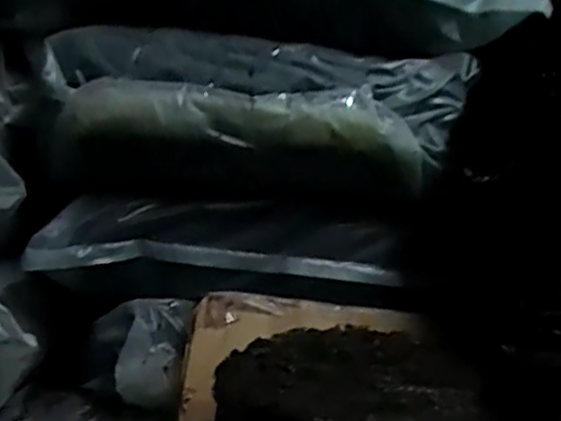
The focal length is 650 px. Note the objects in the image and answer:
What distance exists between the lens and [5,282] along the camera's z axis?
859 mm

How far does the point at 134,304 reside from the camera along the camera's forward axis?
88.6 cm

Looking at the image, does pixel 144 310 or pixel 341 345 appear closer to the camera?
pixel 341 345

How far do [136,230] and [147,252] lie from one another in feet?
0.114

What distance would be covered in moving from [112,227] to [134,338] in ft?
0.496

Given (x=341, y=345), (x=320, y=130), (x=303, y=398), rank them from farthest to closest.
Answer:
(x=320, y=130) > (x=341, y=345) > (x=303, y=398)

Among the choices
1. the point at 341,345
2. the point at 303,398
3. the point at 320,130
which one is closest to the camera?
the point at 303,398

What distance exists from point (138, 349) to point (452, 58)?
557mm

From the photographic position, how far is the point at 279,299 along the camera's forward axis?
892 mm

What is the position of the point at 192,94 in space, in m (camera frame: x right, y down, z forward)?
(-0.103, -0.136, 0.769)

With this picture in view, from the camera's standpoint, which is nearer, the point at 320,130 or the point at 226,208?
the point at 320,130

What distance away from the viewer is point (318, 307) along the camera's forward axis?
2.872ft

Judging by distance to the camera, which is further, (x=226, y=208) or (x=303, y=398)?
(x=226, y=208)

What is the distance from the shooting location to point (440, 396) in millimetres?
490

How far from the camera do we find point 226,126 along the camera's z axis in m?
0.802

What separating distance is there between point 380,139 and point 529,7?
9.37 inches

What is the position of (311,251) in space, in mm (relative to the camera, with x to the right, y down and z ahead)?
(44, 58, 921)

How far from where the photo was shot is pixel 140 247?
87.3 centimetres

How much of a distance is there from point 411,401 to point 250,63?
0.465 m

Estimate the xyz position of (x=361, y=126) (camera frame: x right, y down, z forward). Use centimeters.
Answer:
(9.6, -10.1, 78.7)

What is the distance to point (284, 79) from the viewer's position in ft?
2.705

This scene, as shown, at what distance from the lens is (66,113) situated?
0.795 meters

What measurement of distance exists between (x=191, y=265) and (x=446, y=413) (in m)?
0.493
